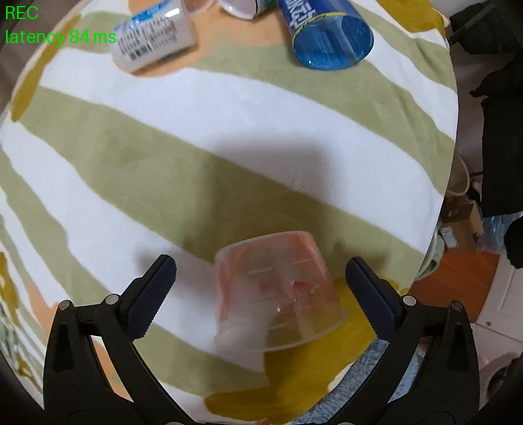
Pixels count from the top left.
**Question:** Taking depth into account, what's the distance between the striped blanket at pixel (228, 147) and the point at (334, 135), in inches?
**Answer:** 2.7

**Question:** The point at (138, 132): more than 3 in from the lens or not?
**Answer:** yes

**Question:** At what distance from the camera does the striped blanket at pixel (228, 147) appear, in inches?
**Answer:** 4.7

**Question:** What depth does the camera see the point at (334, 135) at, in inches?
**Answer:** 4.7

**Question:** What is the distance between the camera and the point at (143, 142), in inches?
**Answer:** 4.8

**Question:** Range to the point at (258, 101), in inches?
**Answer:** 4.7

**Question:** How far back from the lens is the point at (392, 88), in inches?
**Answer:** 4.6

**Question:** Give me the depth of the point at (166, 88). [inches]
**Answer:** 4.8

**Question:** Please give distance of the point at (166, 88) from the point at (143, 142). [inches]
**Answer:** 1.8

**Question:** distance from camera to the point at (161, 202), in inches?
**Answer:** 4.7

